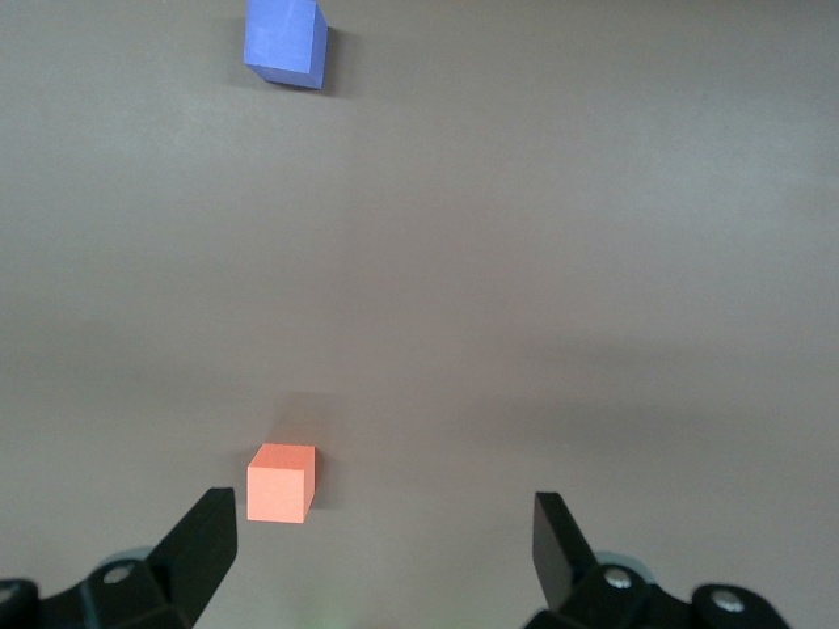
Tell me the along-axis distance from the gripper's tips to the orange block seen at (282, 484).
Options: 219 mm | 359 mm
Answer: 359 mm
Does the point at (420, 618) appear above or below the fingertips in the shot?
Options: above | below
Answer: below
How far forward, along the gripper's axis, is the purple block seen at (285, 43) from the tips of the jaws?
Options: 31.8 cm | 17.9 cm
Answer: 31.8 cm
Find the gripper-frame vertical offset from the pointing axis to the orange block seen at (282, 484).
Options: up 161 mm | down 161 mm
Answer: down 161 mm
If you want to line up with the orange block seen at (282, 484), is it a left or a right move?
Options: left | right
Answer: left
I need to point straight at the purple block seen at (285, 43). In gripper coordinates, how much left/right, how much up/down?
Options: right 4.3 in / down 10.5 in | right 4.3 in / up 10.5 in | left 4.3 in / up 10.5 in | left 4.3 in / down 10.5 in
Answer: left 4.3 in / up 10.5 in
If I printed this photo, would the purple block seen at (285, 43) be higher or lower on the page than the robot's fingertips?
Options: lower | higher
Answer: higher
